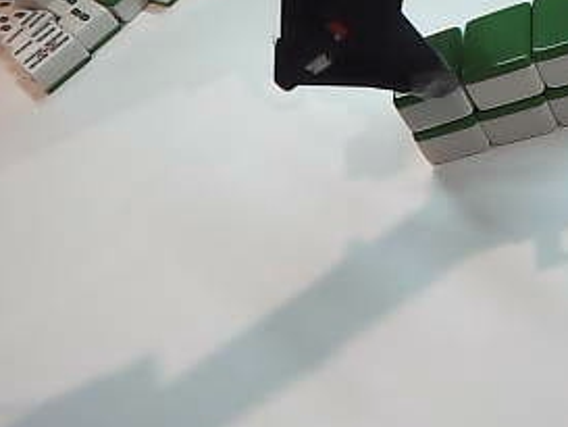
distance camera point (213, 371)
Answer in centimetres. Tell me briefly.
In this image, the depth of point (213, 371) is roughly 44.1 centimetres.
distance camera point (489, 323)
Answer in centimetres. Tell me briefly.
In this image, the depth of point (489, 323) is roughly 37.3 centimetres.
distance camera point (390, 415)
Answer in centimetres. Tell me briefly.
In this image, the depth of point (390, 415) is roughly 37.1 centimetres.
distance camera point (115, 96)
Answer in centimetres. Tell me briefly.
In this image, the depth of point (115, 96) is roughly 68.4 centimetres.
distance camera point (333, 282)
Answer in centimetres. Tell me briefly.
In this image, the depth of point (333, 282) is roughly 43.7 centimetres.
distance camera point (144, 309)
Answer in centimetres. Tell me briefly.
In this image, the depth of point (144, 309) is roughly 49.9 centimetres.
